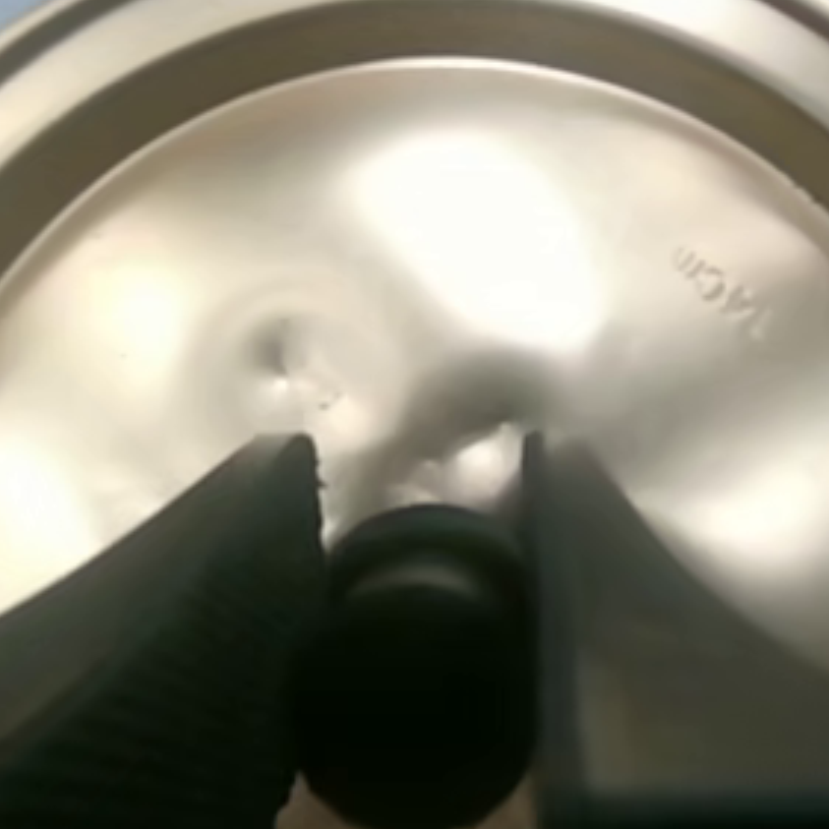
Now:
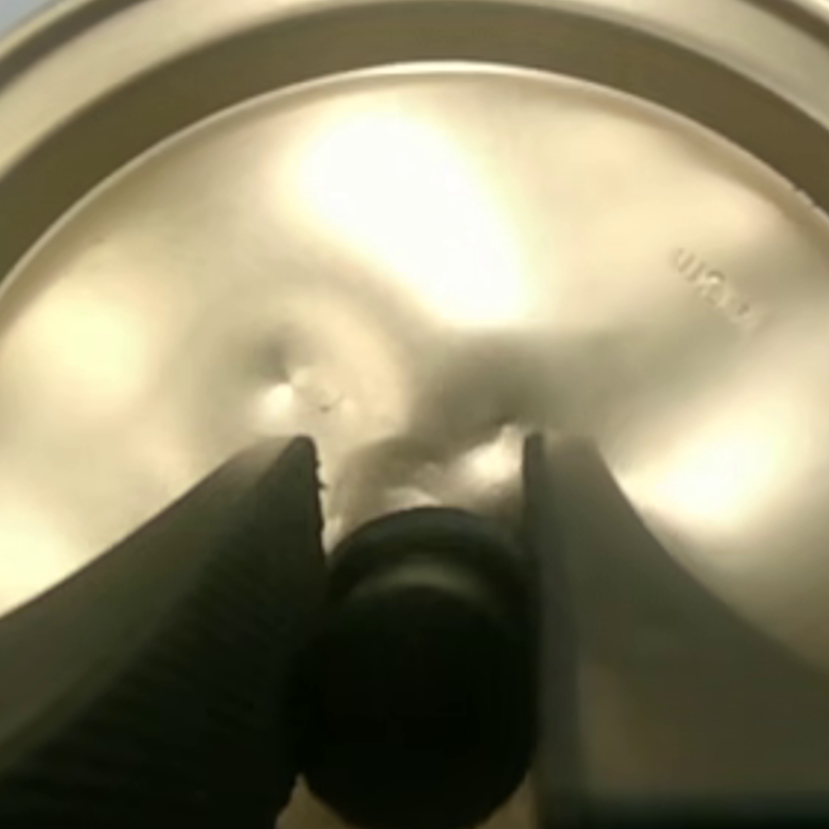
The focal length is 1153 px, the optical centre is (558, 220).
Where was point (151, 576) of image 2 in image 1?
on the gripper
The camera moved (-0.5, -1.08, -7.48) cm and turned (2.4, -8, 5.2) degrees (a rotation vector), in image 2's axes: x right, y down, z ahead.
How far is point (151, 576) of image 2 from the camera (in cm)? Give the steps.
In image 1: it moves with the camera, so can't triangulate
Estimated depth ≈ 9.0 cm
